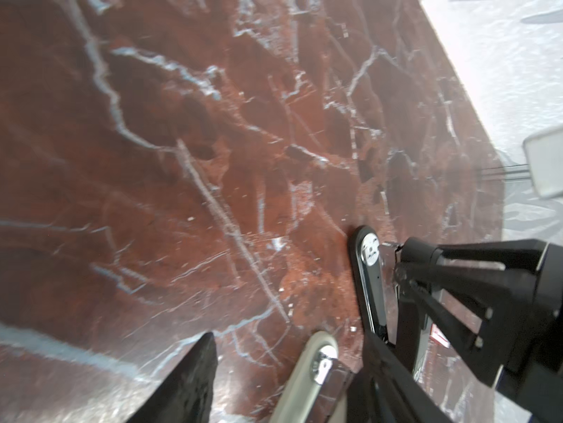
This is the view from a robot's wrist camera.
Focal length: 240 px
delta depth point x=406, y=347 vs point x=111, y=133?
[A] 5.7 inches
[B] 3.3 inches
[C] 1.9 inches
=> [B] 3.3 inches
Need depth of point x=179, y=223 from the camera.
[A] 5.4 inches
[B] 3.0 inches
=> [A] 5.4 inches
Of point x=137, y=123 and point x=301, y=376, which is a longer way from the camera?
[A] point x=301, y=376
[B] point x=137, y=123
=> [A] point x=301, y=376
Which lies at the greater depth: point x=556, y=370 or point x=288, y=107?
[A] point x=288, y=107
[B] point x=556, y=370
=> [A] point x=288, y=107
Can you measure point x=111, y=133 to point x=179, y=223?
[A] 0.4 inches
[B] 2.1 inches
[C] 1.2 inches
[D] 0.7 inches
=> [B] 2.1 inches
